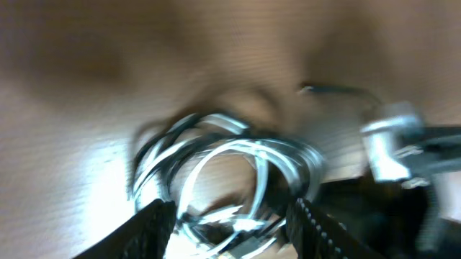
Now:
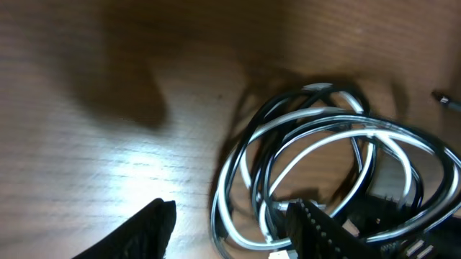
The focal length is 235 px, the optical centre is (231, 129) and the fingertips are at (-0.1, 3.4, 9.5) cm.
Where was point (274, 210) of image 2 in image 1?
[197, 224]
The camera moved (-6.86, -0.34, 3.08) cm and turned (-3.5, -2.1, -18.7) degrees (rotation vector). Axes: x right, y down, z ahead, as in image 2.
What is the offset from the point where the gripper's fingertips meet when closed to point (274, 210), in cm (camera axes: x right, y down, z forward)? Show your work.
In image 1: (197, 224)
Lens distortion: small
With the camera's turn undone = (197, 224) rotated by (3.5, 2.1, 18.7) degrees = (181, 193)
Parallax in x = 181 - 274 = -93 px
Pixels from centre = 181 - 231 = -50 px
Depth = (focal length × move right - pixels from centre × move ahead) / parallax = (235 × (-6.86) - (-50) × 3.08) / (-93) = (-1612.1 - (-154)) / (-93) = -1458.1 / (-93) = 15.7 cm
Right of the camera = (x - centre x) × depth / focal length = (274 - 231) × 15.7 / 235 = 2.9 cm
Down from the camera = (y - centre y) × depth / focal length = (210 - 129) × 15.7 / 235 = 5.4 cm
Offset = (right, down, depth) - fingertips = (2.9, 5.4, 15.7) - (-0.1, 3.4, 9.5) = (3.0, 2.0, 6.2) cm
Between the fingers? no
